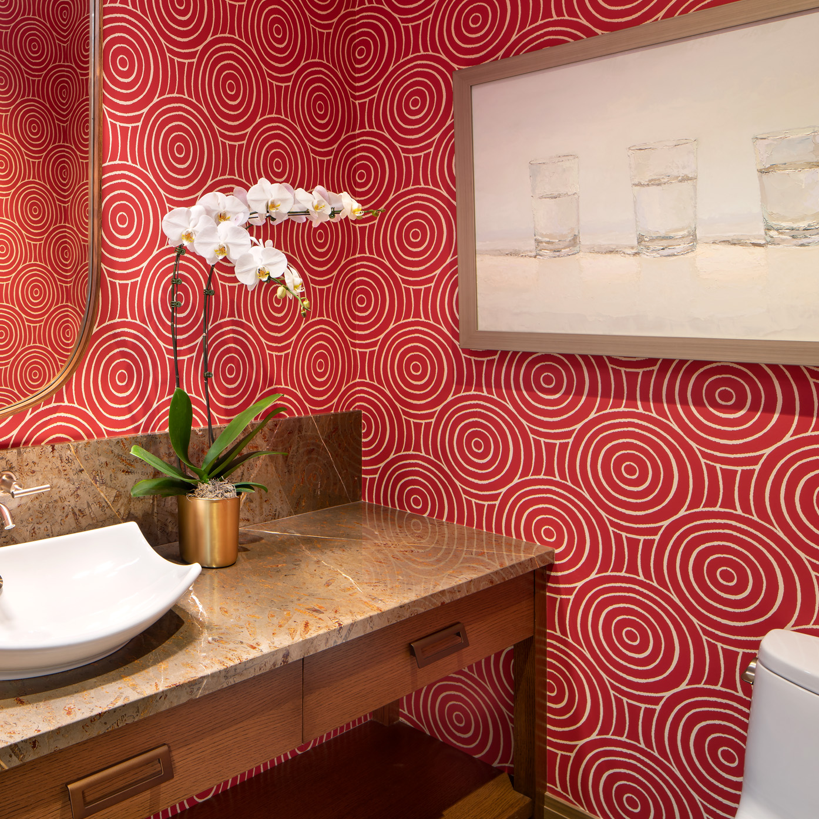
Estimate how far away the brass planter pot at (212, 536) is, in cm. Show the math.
Endpoints: (208, 498), (208, 567)
Actual size ≈ 13.9 cm
Size in pixels = 567 − 498 = 69 px
Focal length ≈ 760 px
Distance from the camera = focal length × actual size ÷ size in pixels = 760 × 13.9 ÷ 69 = 153.1 cm
